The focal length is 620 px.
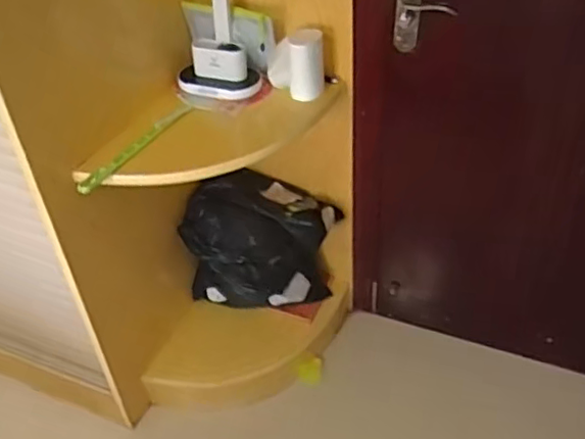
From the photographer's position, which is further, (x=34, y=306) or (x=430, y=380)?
(x=34, y=306)

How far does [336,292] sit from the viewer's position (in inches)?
70.02

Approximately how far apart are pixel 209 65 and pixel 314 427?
99.5 centimetres

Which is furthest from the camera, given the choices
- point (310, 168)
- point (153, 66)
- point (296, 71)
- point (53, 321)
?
point (53, 321)

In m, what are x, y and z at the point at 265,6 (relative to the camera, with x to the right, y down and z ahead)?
(-0.056, -0.449, 1.317)

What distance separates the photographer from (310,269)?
1.677m

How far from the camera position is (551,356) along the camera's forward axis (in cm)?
172.2

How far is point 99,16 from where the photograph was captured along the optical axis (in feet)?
4.558

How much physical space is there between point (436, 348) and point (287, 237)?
491 mm

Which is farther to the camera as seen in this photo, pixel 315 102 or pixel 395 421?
pixel 395 421

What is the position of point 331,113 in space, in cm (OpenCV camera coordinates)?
(8.6, -23.6, 139.8)

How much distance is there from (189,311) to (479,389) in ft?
2.553

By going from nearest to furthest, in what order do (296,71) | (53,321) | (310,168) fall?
(296,71) < (310,168) < (53,321)

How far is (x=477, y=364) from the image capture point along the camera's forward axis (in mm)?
1586

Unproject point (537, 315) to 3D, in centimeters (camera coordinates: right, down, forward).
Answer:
(68.5, 27.0, 176.9)

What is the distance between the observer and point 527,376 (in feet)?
4.902

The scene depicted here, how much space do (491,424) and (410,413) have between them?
20.7 cm

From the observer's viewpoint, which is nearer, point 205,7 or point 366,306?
point 205,7

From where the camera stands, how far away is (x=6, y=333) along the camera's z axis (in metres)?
1.896

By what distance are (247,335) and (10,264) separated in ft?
2.487

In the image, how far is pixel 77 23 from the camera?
138.2cm

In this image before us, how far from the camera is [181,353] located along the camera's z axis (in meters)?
1.693

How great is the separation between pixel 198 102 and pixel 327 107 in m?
0.282
